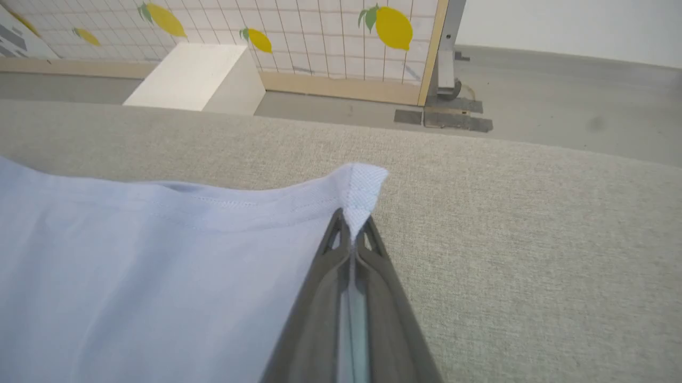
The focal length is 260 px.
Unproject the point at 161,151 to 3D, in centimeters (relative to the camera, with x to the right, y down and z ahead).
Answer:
(-14.8, -3.2, 21.4)

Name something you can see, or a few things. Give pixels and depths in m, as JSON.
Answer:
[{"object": "lemon-patterned tiled wall", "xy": [319, 31], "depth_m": 0.615}]

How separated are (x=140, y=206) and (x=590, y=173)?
1.057ft

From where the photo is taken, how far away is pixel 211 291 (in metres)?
0.14

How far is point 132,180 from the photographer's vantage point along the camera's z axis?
19.4 centimetres

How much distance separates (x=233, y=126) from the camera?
235 mm

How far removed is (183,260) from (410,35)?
0.62 metres

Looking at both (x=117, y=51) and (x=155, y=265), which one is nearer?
(x=155, y=265)

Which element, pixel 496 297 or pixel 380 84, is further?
pixel 380 84

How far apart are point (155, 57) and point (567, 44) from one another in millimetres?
1190

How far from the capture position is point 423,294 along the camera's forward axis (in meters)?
0.14

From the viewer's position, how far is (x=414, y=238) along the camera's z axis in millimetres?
162

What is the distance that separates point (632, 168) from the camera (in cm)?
20.1

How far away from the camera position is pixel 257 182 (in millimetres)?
189

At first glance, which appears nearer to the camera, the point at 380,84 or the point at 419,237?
the point at 419,237

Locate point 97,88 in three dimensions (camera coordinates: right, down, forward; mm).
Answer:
(-873, -365, 900)

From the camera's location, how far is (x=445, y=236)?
16.2cm

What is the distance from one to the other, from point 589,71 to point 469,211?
2.996 ft
